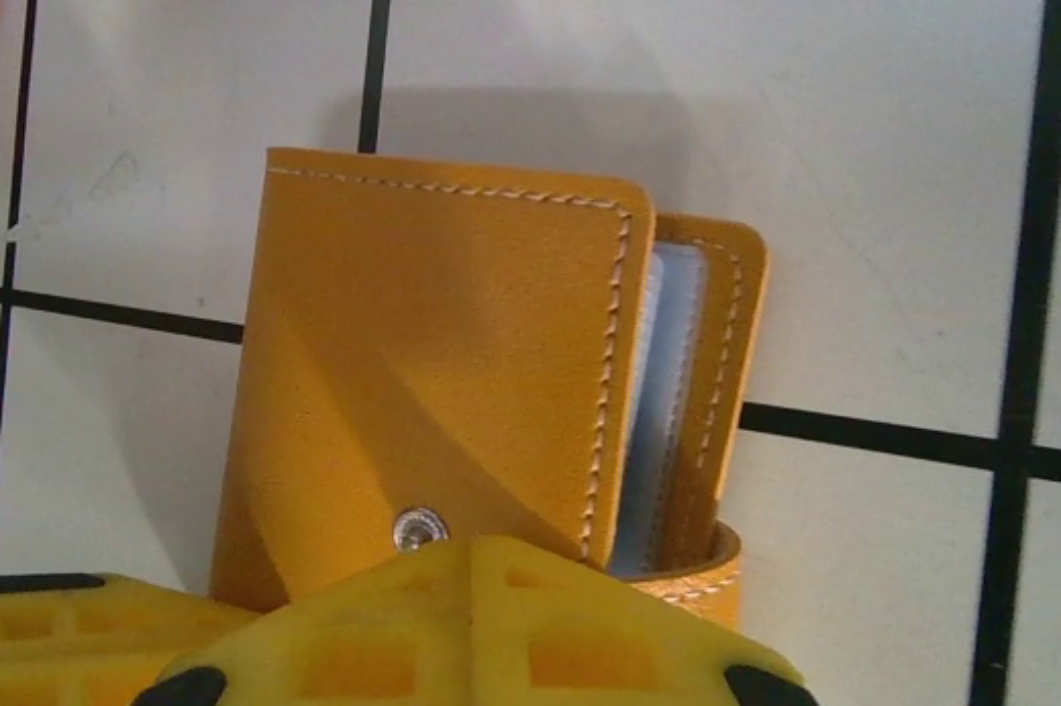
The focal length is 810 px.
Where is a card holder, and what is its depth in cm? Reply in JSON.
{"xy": [439, 374], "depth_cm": 11.0}
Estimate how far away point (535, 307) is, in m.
0.102
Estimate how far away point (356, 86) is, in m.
0.145
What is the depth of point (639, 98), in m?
0.121
